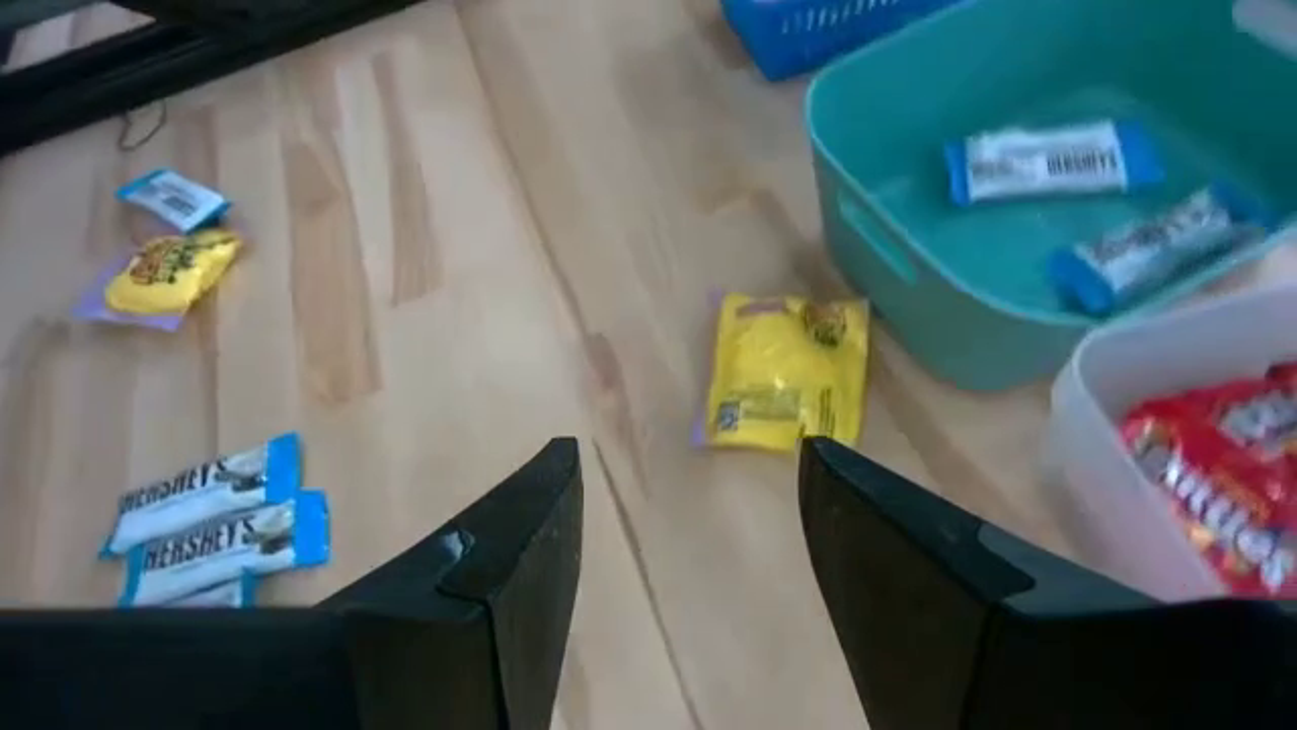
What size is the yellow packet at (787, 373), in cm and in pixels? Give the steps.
Actual size ≈ 6.3 cm
Edge pixels: (714, 369), (863, 379)
Size in the image = sqrt((863 - 714)^2 + (379 - 369)^2) = 149 px
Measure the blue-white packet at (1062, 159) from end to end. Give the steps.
Actual size ≈ 9.0 cm
Edge pixels: (948, 171), (1154, 151)
Size in the image = sqrt((1154 - 948)^2 + (171 - 151)^2) = 207 px
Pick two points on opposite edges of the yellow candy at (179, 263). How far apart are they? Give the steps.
Actual size ≈ 6.2 cm
Edge pixels: (131, 312), (213, 230)
Size in the image = sqrt((213 - 131)^2 + (312 - 230)^2) = 116 px
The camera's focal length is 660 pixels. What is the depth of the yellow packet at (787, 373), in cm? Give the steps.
Depth = focal length * actual size / size in the image = 660 * 6.3 / 149 = 27.9 cm
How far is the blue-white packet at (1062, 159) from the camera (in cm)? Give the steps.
Depth = focal length * actual size / size in the image = 660 * 9.0 / 207 = 28.7 cm
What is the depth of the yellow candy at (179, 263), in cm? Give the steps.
Depth = focal length * actual size / size in the image = 660 * 6.2 / 116 = 35.3 cm
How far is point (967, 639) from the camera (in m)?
0.06
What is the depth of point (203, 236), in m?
0.38
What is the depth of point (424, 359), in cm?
32.7
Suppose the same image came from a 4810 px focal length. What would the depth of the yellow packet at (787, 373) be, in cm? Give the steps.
Depth = focal length * actual size / size in the image = 4810 * 6.3 / 149 = 203.4 cm
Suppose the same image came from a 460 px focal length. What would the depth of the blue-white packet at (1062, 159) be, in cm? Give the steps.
Depth = focal length * actual size / size in the image = 460 * 9.0 / 207 = 20.0 cm
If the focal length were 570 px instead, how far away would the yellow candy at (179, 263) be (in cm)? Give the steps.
Depth = focal length * actual size / size in the image = 570 * 6.2 / 116 = 30.5 cm
